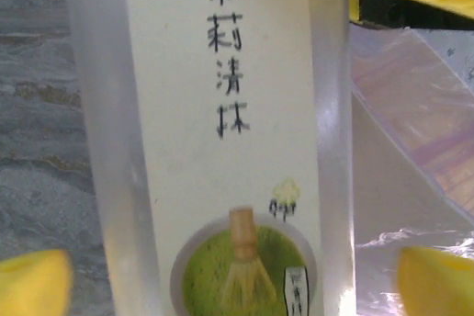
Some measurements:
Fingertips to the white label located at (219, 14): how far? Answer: ~0.064m
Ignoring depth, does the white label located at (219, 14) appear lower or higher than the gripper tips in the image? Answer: higher
